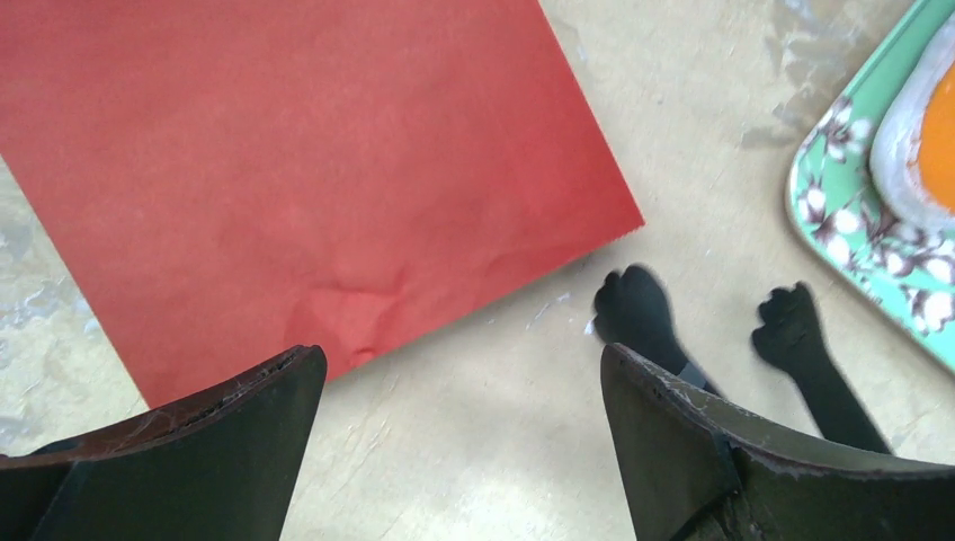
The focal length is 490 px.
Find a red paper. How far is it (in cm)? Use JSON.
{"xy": [310, 169], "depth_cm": 21.7}
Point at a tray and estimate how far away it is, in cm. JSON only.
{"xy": [893, 259], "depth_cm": 27.6}
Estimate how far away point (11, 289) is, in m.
0.247
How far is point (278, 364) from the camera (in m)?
0.120
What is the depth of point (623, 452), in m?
0.125
